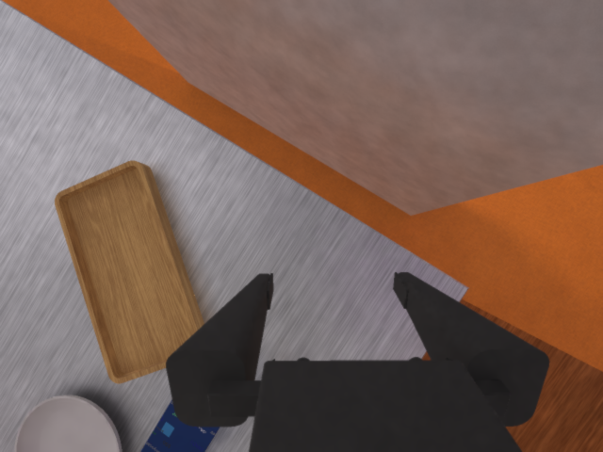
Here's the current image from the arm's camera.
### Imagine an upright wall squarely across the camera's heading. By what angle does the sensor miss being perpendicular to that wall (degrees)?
7

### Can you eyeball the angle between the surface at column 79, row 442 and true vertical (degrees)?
90

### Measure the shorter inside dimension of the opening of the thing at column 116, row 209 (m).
0.129

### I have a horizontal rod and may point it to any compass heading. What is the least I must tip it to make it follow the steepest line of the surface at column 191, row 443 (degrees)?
0

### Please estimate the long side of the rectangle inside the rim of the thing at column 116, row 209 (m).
0.269

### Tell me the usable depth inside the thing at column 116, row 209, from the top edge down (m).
0.014

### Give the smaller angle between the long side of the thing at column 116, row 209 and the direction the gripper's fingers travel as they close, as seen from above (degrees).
70

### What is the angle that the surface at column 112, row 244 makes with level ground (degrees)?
0

